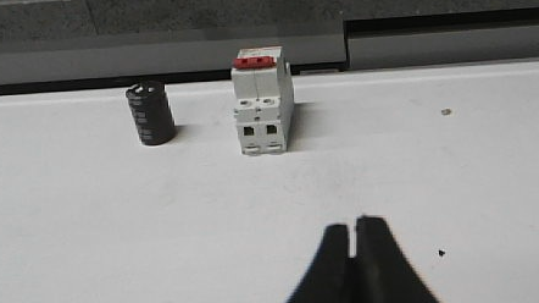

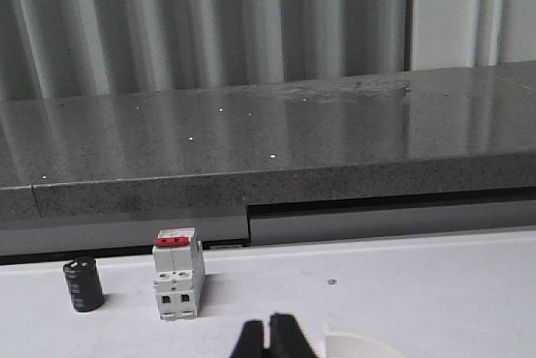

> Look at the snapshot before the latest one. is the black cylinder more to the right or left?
Left.
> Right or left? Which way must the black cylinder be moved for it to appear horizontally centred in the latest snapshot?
Right.
